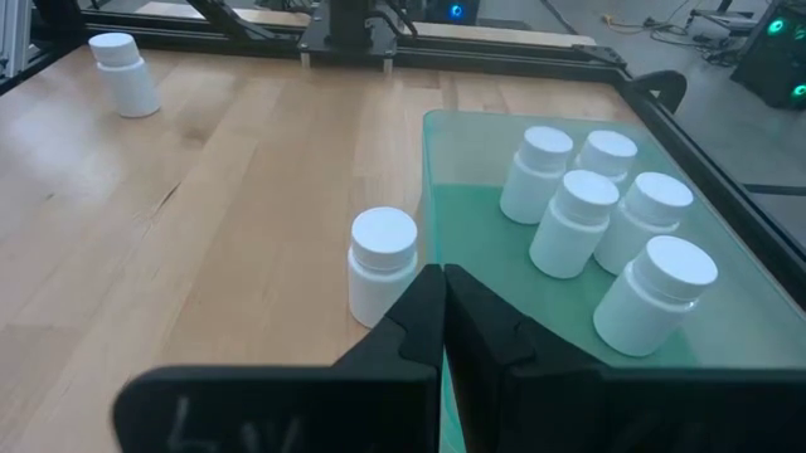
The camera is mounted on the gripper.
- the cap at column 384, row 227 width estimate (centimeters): 3.4
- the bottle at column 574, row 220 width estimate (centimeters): 3.8
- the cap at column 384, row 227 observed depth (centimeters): 22.0
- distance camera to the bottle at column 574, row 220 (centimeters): 25.7
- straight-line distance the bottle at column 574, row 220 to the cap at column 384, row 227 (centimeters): 12.4
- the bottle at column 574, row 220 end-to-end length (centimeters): 7.5
